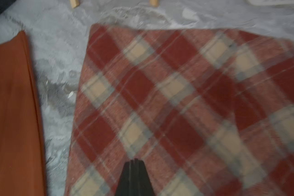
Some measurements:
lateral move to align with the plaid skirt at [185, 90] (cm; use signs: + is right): 7.4
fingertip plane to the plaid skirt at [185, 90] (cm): 14.7
